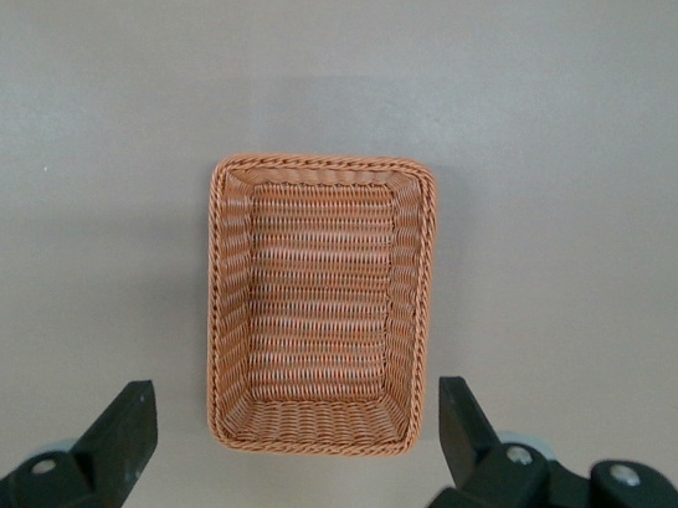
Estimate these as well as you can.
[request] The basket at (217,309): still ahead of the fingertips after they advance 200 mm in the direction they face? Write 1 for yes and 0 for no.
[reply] 1
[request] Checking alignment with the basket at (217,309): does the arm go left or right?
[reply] Left.
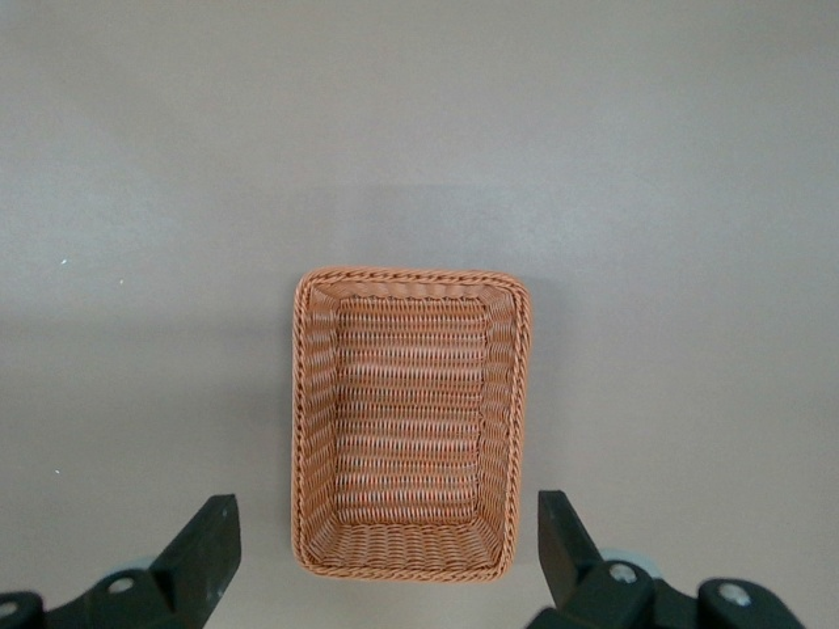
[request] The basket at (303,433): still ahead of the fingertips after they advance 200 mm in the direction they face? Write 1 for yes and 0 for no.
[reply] 1
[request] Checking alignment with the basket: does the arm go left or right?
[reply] Left.
